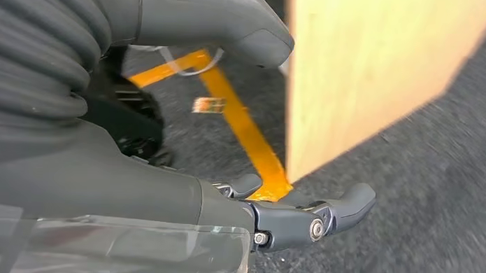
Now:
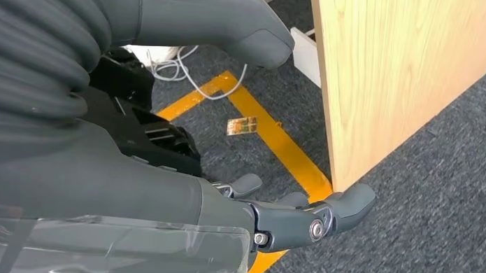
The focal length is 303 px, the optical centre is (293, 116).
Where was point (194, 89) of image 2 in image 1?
[167, 61]
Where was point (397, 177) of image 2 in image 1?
[347, 175]
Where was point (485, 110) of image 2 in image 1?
[435, 125]
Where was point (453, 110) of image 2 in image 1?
[407, 121]
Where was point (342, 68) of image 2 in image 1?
[308, 66]
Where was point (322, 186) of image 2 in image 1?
[276, 173]
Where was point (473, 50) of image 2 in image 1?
[431, 69]
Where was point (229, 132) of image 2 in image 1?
[196, 109]
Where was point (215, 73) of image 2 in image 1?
[191, 49]
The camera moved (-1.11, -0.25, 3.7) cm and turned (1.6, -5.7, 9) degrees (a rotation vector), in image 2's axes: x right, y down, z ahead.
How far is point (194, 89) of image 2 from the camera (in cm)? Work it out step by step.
Match in image 1: (167, 61)
Lens distortion: small
Corrected for the turn = (167, 61) rotated by (-1.6, 5.7, -9) degrees = (195, 89)
Shift in x = 195 - 194 = 1 px, too small to triangulate
Depth ~ 100.0 cm
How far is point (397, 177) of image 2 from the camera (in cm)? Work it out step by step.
Match in image 1: (347, 175)
Lens distortion: small
Corrected for the turn = (347, 175) rotated by (-1.6, 5.7, -9) degrees = (389, 173)
Shift in x = 389 - 397 = -8 px, too small to triangulate
Depth ~ 71.6 cm
